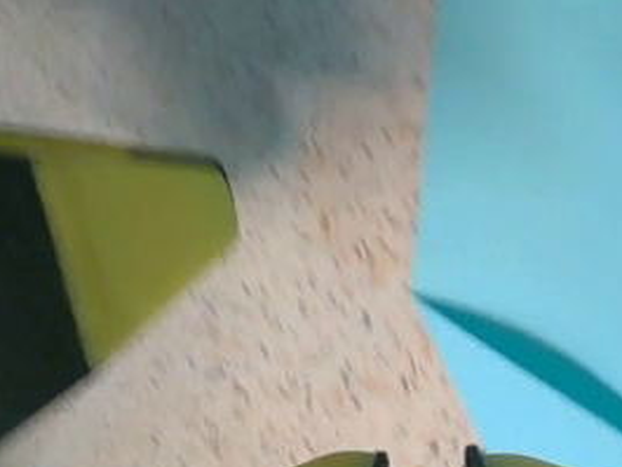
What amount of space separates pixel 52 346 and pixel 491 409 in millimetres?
88

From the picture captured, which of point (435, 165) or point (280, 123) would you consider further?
point (280, 123)

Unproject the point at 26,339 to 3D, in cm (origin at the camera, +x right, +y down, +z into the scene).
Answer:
(-4.3, 1.6, 14.8)

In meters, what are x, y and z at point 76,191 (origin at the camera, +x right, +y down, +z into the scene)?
(-0.036, -0.007, 0.148)

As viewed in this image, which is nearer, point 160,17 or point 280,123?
point 280,123

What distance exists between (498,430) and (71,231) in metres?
0.09

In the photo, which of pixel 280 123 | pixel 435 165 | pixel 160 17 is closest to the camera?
pixel 435 165

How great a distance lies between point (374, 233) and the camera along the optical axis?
0.687ft

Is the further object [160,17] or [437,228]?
[160,17]

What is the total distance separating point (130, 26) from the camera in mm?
285

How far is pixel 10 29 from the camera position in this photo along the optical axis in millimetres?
357

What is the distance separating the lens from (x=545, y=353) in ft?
0.57

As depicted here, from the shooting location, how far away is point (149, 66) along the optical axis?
0.916 feet

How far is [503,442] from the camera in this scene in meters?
0.19

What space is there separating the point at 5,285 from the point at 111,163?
25mm

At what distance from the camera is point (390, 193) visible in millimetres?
203

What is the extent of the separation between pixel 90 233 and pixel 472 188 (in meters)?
0.08

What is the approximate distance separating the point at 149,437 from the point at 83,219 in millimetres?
179

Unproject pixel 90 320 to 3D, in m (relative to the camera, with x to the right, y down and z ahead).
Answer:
(-0.034, 0.013, 0.150)

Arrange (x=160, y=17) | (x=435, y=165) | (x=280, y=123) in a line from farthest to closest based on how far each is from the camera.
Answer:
(x=160, y=17) → (x=280, y=123) → (x=435, y=165)

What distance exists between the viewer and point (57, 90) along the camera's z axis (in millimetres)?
333

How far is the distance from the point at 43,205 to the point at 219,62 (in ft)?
0.37

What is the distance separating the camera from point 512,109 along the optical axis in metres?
0.17
